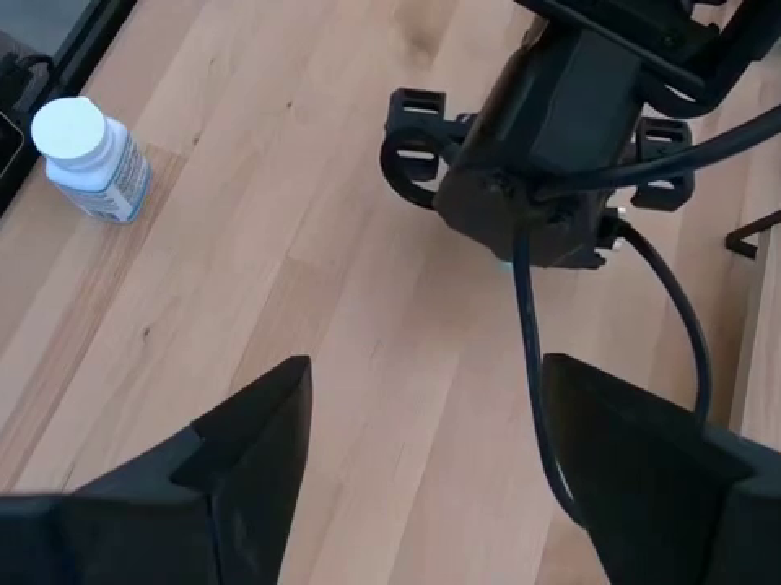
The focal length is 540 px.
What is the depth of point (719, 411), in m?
0.39
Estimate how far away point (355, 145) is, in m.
0.41
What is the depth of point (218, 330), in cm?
36.3
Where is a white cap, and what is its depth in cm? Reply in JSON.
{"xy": [67, 129], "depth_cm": 30.0}
